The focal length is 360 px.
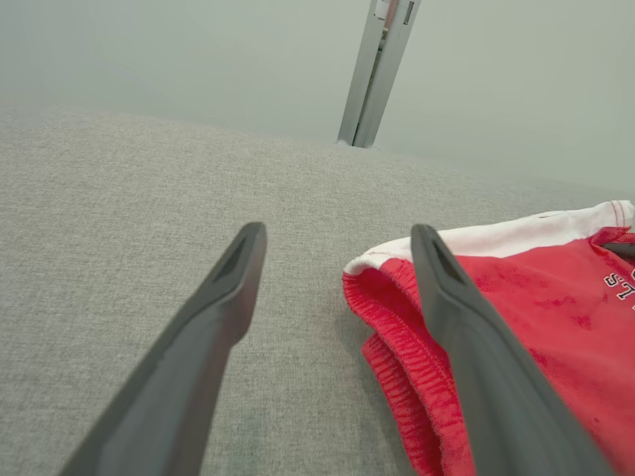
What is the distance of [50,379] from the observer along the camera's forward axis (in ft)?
0.498

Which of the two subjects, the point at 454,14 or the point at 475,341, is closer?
the point at 475,341

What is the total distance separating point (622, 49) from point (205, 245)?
82.9 cm

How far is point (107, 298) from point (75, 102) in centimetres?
61.6

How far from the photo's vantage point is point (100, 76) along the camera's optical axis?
0.601m

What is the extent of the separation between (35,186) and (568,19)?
79.1 cm

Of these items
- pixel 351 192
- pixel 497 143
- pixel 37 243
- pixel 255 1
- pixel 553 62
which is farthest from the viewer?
pixel 497 143

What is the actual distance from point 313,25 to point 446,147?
35.7cm

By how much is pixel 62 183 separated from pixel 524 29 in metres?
0.714

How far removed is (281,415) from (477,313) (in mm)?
116

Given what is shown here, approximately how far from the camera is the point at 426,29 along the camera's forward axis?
58.0 centimetres

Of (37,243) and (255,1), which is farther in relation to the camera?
(255,1)

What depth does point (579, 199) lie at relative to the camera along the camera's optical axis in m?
0.404

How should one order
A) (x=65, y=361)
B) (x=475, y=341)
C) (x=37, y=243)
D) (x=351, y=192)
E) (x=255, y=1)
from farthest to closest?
(x=255, y=1) → (x=351, y=192) → (x=37, y=243) → (x=65, y=361) → (x=475, y=341)

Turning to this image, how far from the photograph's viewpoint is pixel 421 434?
150mm

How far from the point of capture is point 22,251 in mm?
195

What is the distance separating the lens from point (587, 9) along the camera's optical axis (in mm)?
568

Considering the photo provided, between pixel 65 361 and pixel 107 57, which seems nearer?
pixel 65 361

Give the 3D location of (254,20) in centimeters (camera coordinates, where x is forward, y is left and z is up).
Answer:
(55.7, 10.1, 35.1)

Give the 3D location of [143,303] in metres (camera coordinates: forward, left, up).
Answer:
(0.185, 0.088, -0.033)

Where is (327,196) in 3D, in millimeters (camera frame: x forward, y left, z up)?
(288, -8, 34)

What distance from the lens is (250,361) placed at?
0.571 feet

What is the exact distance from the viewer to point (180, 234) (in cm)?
22.5
